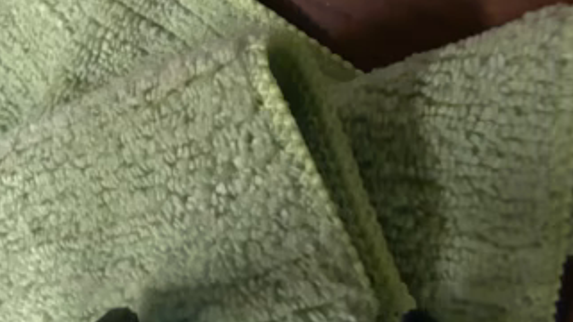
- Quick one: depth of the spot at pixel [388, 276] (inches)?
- 3.8 in or so.
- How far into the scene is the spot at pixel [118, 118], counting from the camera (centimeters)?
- Its depth is about 9.5 cm.
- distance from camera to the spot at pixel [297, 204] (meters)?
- Somewhere near 0.087 m.
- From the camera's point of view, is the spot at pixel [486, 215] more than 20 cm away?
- No
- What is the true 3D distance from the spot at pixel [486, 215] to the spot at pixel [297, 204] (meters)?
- Somewhere around 0.033 m.
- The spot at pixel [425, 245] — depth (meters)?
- The camera is 0.101 m from the spot at pixel [425, 245].
